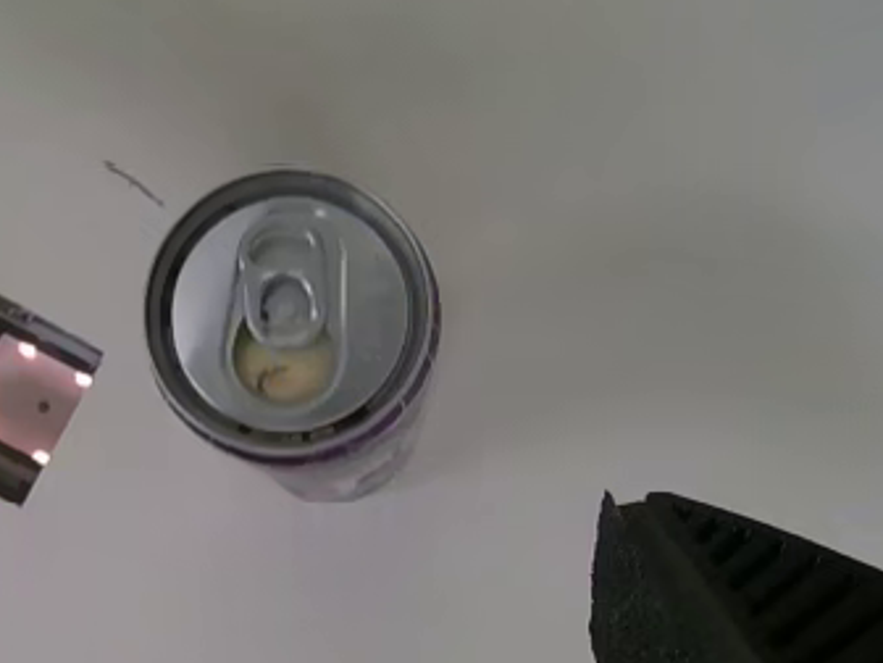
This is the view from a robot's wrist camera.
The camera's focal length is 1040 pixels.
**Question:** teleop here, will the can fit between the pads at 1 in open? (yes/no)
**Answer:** no

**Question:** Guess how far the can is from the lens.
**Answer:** The camera is 7.8 in from the can.

